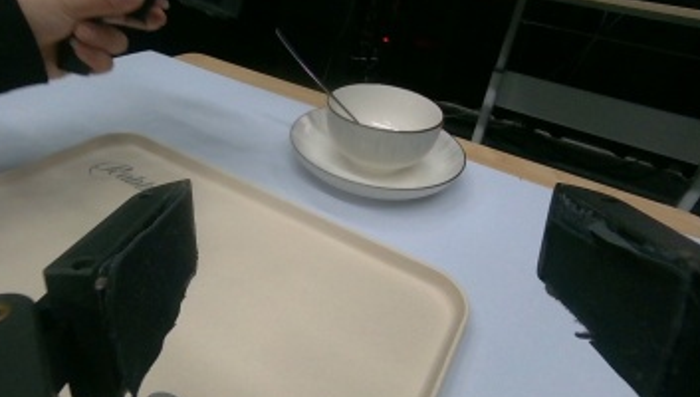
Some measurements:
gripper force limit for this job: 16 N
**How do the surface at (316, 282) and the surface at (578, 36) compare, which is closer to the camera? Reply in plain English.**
The surface at (316, 282) is in front.

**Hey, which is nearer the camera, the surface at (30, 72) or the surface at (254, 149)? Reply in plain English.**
The surface at (30, 72) is closest.

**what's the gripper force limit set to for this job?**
the gripper force limit is 16 N.

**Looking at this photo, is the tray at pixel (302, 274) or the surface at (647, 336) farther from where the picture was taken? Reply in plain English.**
The tray at pixel (302, 274), it's more distant.

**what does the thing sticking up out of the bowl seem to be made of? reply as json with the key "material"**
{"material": "metal"}

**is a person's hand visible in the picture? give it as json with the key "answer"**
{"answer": "yes"}

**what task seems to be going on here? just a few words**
moving dishes to or from a tray

